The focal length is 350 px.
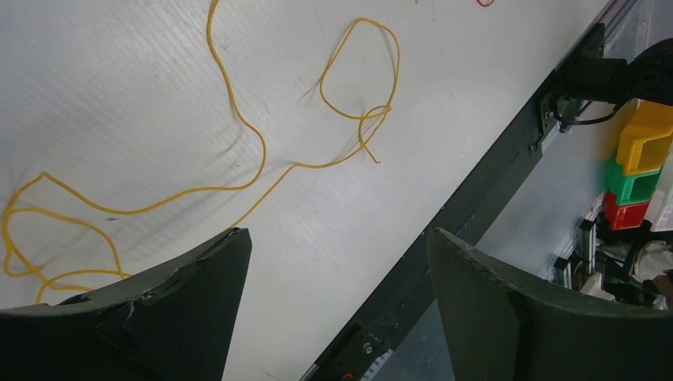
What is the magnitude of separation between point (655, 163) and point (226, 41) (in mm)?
994

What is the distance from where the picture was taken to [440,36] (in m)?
0.344

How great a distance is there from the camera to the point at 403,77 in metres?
0.332

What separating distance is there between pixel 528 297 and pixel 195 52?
8.91 inches

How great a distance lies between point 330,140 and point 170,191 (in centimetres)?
13.6

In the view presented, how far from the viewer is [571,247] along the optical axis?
87.4 cm

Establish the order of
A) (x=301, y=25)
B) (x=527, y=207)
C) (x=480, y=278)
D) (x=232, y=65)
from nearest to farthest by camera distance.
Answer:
(x=480, y=278) → (x=232, y=65) → (x=301, y=25) → (x=527, y=207)

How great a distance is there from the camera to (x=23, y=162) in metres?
0.185

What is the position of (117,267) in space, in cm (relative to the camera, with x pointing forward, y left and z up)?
(23.2, 15.3, -5.0)

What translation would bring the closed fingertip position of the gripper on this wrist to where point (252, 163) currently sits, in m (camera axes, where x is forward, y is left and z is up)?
(0.118, 0.067, 0.041)

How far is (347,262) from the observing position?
1.213 feet

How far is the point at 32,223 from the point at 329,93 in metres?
0.217

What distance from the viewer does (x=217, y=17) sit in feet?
0.718

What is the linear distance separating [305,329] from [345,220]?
0.411 ft

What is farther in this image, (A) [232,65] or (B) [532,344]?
(A) [232,65]

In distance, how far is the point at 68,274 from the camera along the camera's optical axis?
0.704 ft

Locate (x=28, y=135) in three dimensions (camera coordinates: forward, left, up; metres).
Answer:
(0.183, 0.168, 0.031)

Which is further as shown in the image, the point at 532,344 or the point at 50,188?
the point at 50,188

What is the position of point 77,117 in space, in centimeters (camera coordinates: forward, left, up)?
(19.3, 15.0, 4.3)

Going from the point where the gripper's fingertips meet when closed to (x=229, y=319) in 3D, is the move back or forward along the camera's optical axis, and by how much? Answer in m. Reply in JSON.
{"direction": "back", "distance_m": 0.025}

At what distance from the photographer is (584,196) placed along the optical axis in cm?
80.6

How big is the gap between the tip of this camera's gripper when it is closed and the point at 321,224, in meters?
0.182

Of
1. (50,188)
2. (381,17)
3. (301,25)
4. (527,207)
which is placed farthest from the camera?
(527,207)

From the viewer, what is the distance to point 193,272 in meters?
0.094

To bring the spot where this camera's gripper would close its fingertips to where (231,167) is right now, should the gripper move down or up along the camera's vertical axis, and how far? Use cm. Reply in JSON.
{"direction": "up", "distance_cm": 3.8}

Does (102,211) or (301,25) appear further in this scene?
(301,25)

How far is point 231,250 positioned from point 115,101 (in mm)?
142
